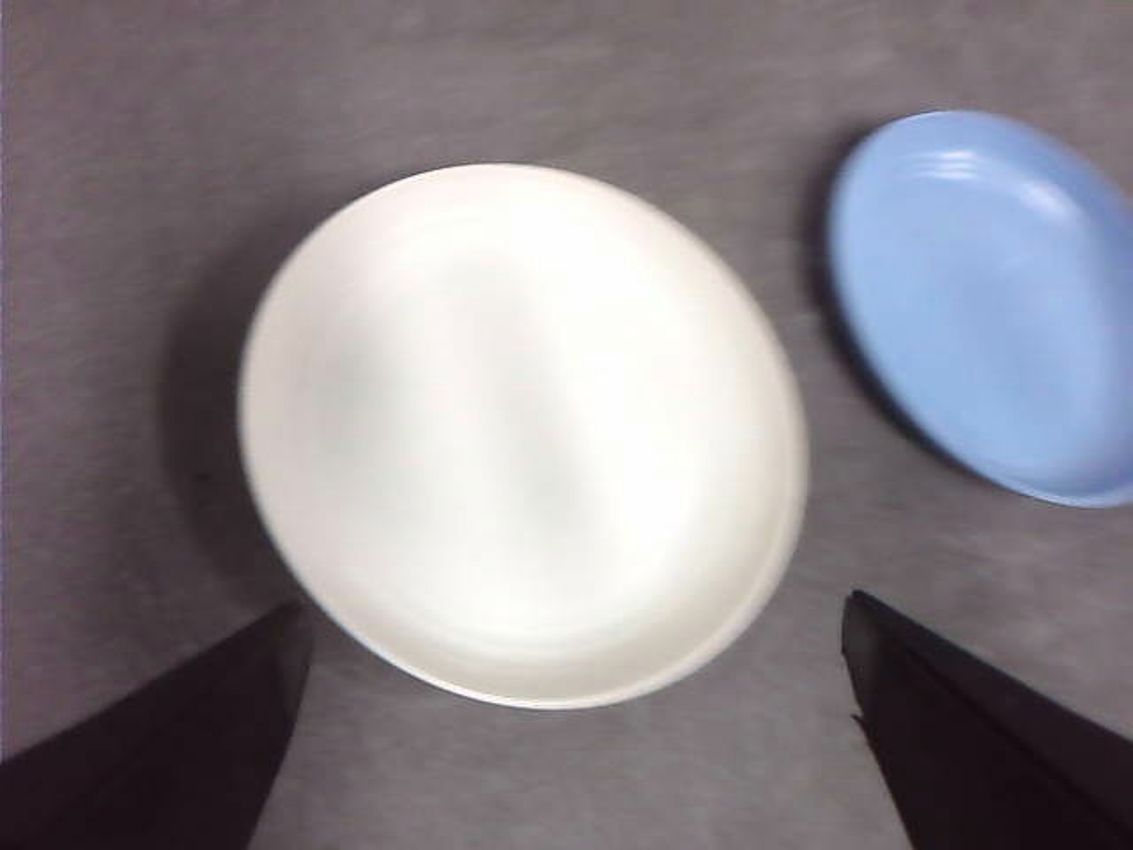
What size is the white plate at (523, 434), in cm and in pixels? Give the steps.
Actual span ≈ 20.7 cm
Edge pixels: (260, 304), (786, 567)
Span in the image = √((786 − 260)² + (567 − 304)²) = 588 px
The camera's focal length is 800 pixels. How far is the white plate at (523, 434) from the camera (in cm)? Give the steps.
Depth = focal length × actual span / span in the image = 800 × 20.7 / 588 = 28.2 cm
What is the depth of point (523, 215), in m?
0.325
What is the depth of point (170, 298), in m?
0.289
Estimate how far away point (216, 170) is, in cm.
30.9
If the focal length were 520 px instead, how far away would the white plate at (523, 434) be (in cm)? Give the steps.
Depth = focal length × actual span / span in the image = 520 × 20.7 / 588 = 18.3 cm
